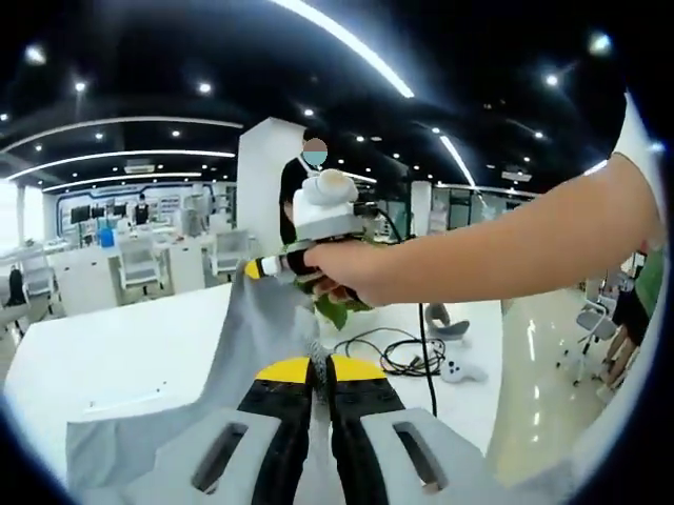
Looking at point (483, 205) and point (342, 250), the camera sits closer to point (342, 250).
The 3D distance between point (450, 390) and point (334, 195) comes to 49.8 centimeters.
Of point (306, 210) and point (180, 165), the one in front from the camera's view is point (306, 210).
